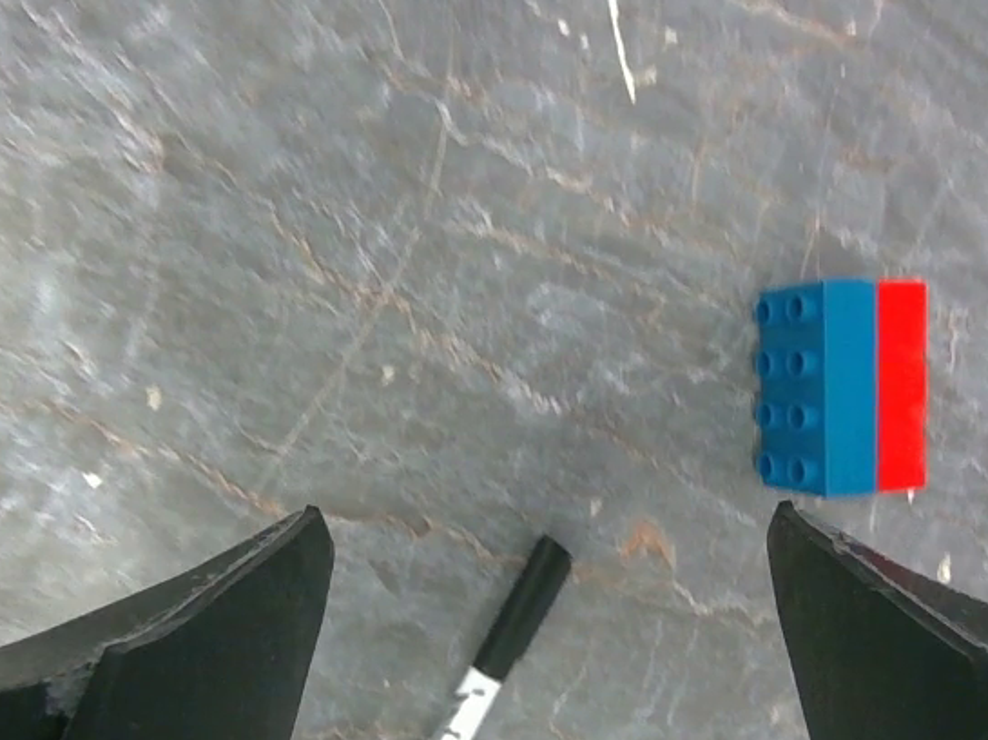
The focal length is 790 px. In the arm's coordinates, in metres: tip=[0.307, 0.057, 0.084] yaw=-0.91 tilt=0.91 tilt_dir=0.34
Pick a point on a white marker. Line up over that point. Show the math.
White marker: pixel (546, 570)
Going straight down, the gripper lands at: (451, 487)
Error right in the image ≈ 0.027 m
Error up in the image ≈ -0.026 m
Image right, in the arm's axes = (cos(yaw), sin(yaw)) = (cos(-0.91), sin(-0.91)) = (0.614, -0.790)
Image up, in the arm's axes = (-sin(yaw), cos(yaw)) = (0.790, 0.614)
Move = error right · image right + error up · image up = 0.027 · (0.614, -0.790) + (-0.026) · (0.790, 0.614) = (-0.004, -0.037) m
New position = tip + move = (0.307, 0.057) + (-0.004, -0.037) = (0.303, 0.020) m
Length of the move = √((-0.004)² + (-0.037)²) = 0.037 m
Already lined up (within 0.02 m)? 0.037 ≥ 0.02, so no
